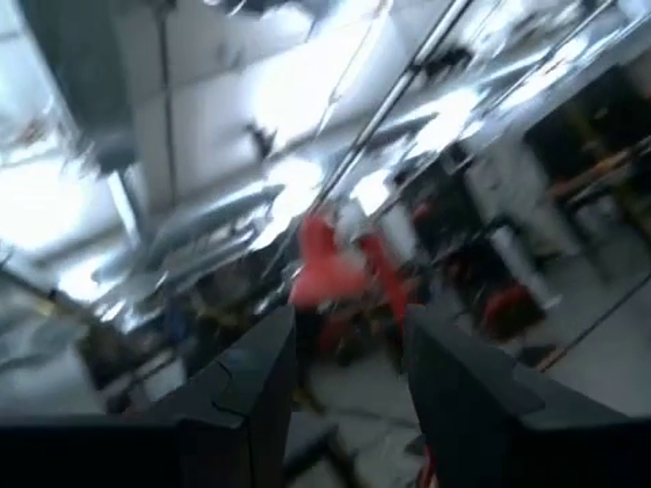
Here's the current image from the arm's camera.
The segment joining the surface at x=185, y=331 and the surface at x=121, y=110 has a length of 2.6 meters.
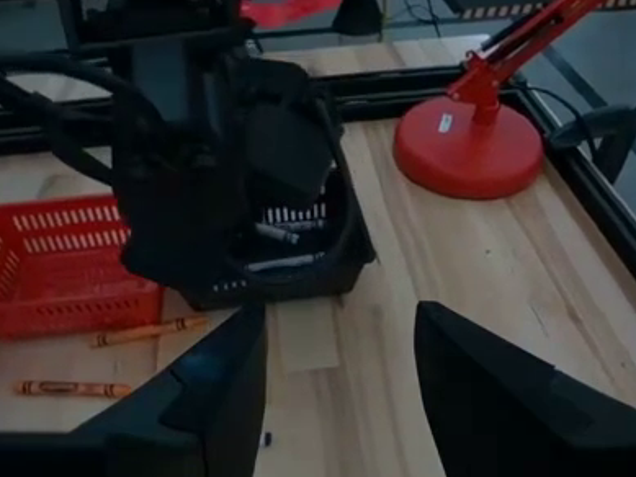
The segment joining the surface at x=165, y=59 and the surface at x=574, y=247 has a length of 0.4 meters.
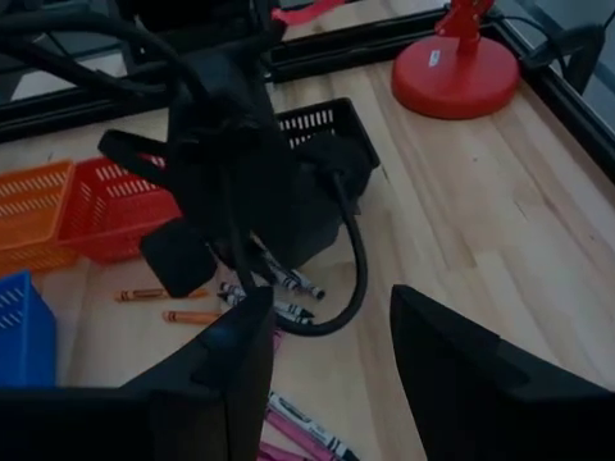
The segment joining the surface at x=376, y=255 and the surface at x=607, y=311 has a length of 0.2 meters.
